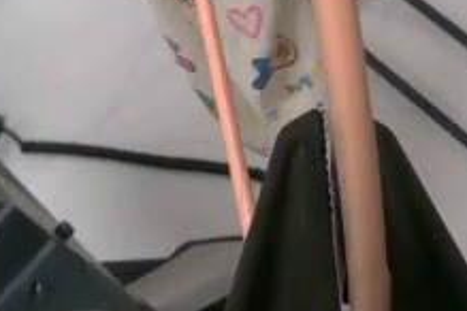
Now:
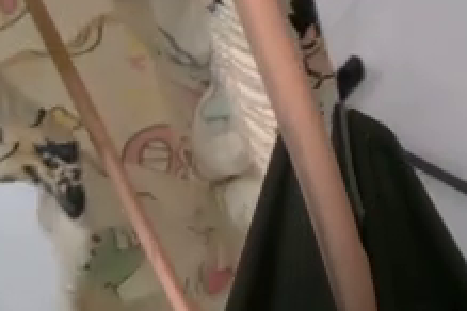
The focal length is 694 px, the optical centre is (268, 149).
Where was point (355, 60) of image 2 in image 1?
out of view
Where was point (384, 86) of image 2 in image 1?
out of view
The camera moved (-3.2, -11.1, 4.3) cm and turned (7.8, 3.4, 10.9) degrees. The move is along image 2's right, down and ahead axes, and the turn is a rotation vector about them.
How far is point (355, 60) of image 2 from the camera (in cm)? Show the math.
Same point in image 1: out of view, so can't triangulate
Depth by eye ≈ 129.4 cm
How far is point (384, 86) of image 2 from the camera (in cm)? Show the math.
Same point in image 1: out of view, so can't triangulate
Depth by eye ≈ 129.5 cm
